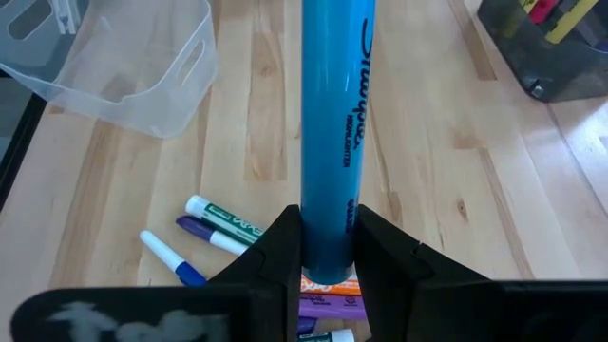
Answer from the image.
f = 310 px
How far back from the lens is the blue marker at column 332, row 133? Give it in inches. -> approx. 3.1 in
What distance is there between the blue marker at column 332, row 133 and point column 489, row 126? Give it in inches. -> approx. 13.5 in
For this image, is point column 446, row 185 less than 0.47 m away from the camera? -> yes
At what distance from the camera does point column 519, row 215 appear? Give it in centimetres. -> approx. 30.1 cm
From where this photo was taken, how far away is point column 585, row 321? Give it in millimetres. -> approx. 37 mm
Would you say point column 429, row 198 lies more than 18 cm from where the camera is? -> yes
